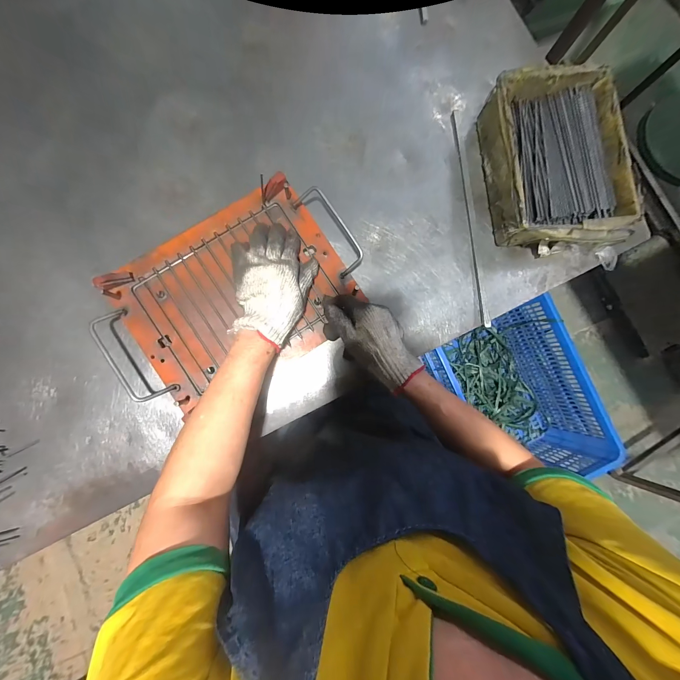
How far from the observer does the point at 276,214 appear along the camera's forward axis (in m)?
0.442

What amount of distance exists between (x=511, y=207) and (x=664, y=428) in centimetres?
134.8

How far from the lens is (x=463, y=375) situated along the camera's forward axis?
43.72 inches

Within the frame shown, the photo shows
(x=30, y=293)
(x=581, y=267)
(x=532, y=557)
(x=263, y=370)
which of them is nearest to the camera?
(x=532, y=557)

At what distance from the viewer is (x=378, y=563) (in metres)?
0.202

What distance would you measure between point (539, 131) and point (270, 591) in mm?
647

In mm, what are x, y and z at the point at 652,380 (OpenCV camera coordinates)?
(1284, 167, 1199)

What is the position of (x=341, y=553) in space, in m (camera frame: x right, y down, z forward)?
(0.001, 0.156, 0.213)

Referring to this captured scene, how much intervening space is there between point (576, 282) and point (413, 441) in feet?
4.286

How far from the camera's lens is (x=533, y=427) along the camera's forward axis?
114.9 centimetres

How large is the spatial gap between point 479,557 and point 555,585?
1.66 inches

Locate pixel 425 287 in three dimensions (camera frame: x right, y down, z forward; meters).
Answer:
(0.134, -0.082, 0.458)

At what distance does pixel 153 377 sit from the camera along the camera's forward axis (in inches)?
16.34

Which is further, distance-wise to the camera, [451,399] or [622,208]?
[622,208]

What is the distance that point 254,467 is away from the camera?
49.3 cm

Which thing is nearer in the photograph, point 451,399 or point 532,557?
point 532,557

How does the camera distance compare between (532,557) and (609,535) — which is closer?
(532,557)

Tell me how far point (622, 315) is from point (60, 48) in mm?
1836

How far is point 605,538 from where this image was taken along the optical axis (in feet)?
0.733

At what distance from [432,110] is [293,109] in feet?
0.759

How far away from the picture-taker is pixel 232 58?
48.4cm

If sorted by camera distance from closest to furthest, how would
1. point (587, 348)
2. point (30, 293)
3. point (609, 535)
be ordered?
point (609, 535) < point (30, 293) < point (587, 348)

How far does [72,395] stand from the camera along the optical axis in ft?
1.353
